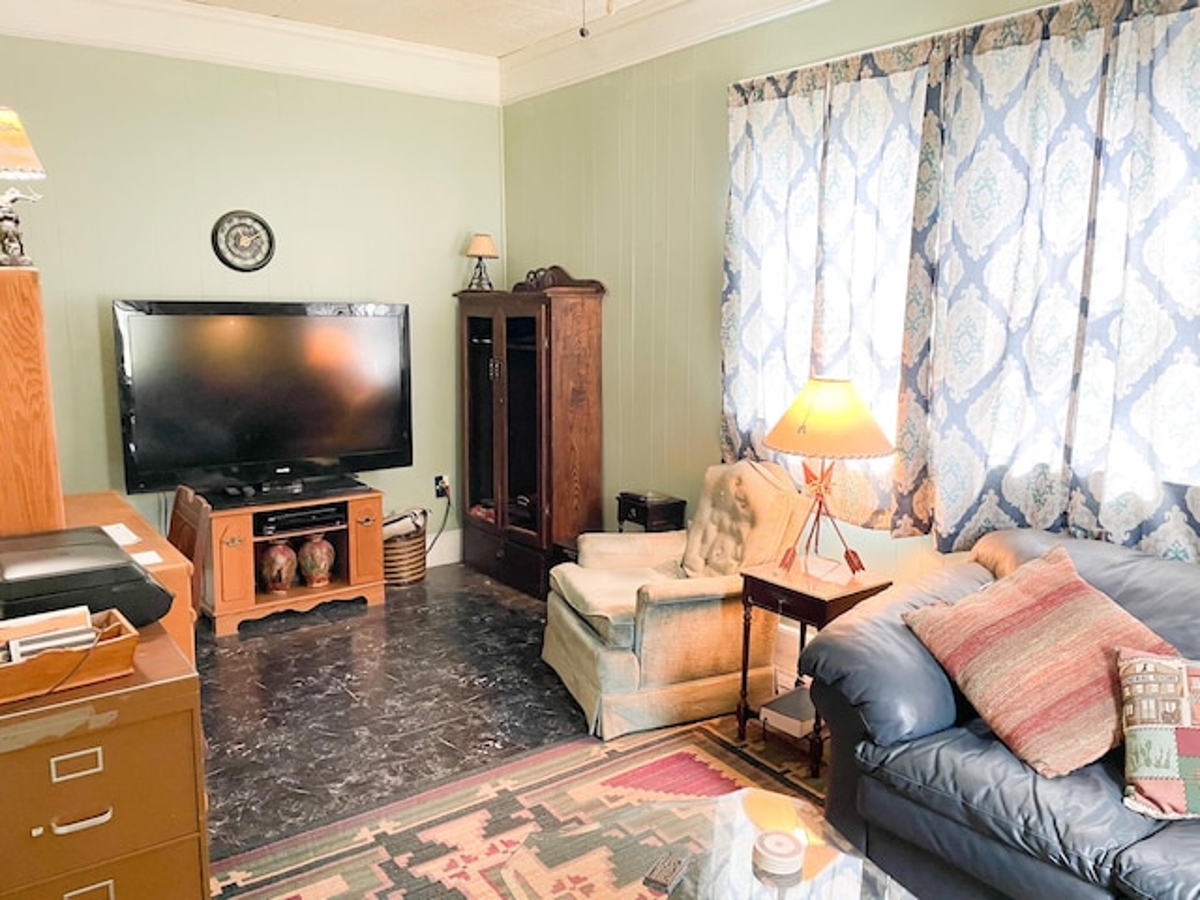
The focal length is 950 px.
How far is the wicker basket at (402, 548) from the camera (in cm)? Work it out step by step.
Endpoints: (405, 513), (404, 585)
Actual span: about 39.1 cm
Span in the image = sqrt((405 - 404)^2 + (585 - 513)^2) = 72 px
Depth = focal length * actual span / span in the image = 950 * 39.1 / 72 = 515.9 cm
